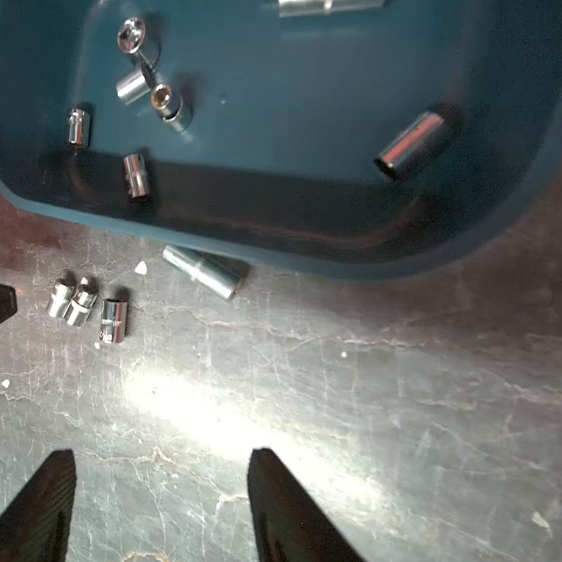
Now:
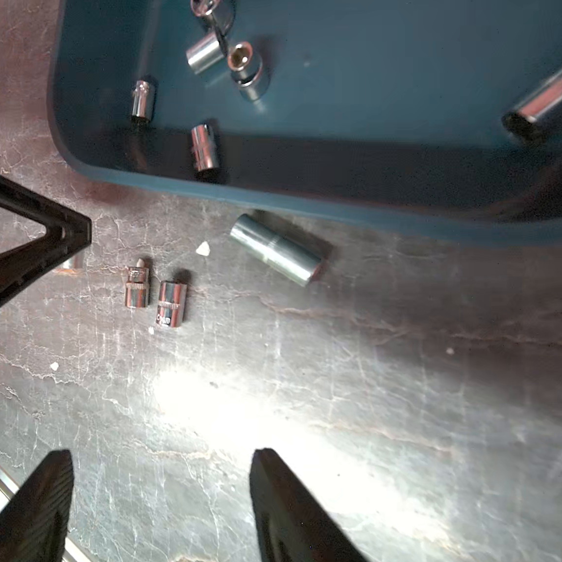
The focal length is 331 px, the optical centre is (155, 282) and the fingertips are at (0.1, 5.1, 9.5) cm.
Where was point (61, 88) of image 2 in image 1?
out of view
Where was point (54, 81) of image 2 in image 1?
out of view
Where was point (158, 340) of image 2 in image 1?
[104, 354]
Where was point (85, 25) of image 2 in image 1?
[15, 58]
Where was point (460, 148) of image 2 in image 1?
[345, 183]
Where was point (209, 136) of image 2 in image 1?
[141, 165]
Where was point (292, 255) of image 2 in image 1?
[215, 276]
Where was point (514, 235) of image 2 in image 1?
[382, 271]
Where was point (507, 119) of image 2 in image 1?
[376, 162]
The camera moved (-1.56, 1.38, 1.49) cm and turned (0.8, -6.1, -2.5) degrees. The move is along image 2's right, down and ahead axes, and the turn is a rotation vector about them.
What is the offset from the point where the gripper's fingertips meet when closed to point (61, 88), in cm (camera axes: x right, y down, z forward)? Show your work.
Same point in image 1: out of view, so can't triangulate
Depth ≈ 18.7 cm
Right of the camera ≈ -5.3 cm
Down from the camera ≈ -10.2 cm
From the fingertips = (right, down, depth) − fingertips = (-5.3, -10.2, 18.7) − (0.1, 5.1, 9.5) = (-5.4, -15.3, 9.2) cm
Would closing now pinch that exact spot? no
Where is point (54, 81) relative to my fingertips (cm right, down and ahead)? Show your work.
Same point in image 1: out of view, so can't triangulate
Depth ≈ 18.4 cm
Right of the camera ≈ -5.6 cm
Down from the camera ≈ -10.5 cm
From the fingertips = (right, down, depth) − fingertips = (-5.6, -10.5, 18.4) − (0.1, 5.1, 9.5) = (-5.7, -15.6, 8.9) cm
Would closing now pinch that exact spot? no
